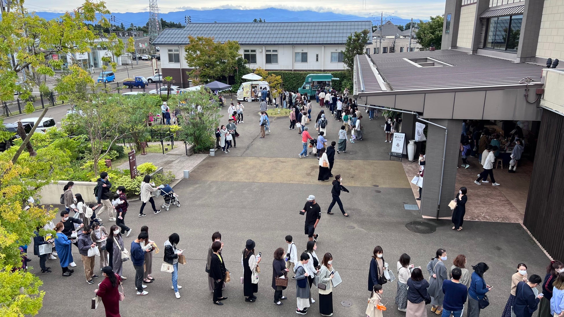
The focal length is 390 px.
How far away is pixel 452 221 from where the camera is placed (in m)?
11.1

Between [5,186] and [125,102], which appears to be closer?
[5,186]

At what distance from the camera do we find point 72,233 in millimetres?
9344

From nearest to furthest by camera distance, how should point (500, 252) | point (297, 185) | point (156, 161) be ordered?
point (500, 252) → point (297, 185) → point (156, 161)

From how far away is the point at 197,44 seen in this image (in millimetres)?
35875

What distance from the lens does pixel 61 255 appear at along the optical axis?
8.77 m

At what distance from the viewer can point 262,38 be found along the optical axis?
42.8 metres

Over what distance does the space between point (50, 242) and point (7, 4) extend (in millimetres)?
5502

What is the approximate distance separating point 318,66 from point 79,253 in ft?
116

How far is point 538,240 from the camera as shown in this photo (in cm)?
999

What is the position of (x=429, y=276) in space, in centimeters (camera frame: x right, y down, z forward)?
(329, 263, 864)

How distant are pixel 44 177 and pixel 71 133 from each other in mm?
12681

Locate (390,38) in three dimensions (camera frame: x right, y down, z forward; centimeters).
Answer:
(2112, -2340, 7538)

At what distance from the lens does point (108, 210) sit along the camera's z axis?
12.3 metres

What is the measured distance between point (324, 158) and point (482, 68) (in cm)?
675

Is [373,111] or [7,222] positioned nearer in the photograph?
[7,222]

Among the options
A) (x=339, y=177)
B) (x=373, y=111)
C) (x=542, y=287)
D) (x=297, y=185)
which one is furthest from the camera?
(x=373, y=111)

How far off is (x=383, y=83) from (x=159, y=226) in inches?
338

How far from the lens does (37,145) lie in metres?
15.8

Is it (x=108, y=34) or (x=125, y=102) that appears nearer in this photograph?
(x=108, y=34)

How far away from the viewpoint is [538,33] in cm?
1372

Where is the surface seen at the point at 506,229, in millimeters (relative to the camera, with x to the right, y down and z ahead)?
(6240, 1987, 10781)

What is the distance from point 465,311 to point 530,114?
577 cm
